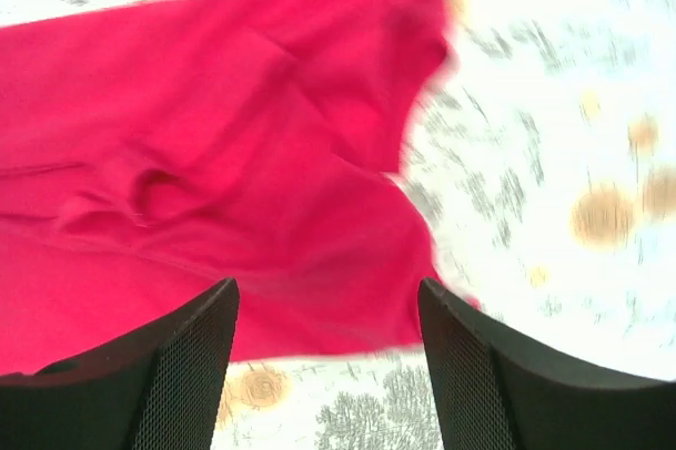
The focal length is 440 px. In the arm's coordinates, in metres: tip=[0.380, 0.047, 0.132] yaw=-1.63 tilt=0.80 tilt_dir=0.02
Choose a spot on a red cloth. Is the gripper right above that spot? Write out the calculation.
Red cloth: at (177, 144)
Where the gripper would land: (344, 250)
Gap right in the image ≈ -0.100 m
Gap up in the image ≈ 0.063 m
Image right, in the arm's axes = (cos(yaw), sin(yaw)) = (cos(-1.63), sin(-1.63)) = (-0.059, -0.998)
Image up, in the arm's axes = (-sin(yaw), cos(yaw)) = (0.998, -0.059)
Move = gap right × image right + gap up × image up = -0.100 × (-0.059, -0.998) + 0.063 × (0.998, -0.059) = (0.069, 0.096) m
Goal = tip + move = (0.380, 0.047) + (0.069, 0.096) = (0.449, 0.143) m
Distance to move = √(0.069² + 0.096²) = 0.118 m
Lined up (within 0.02 m)? 0.118 ≥ 0.02, so no
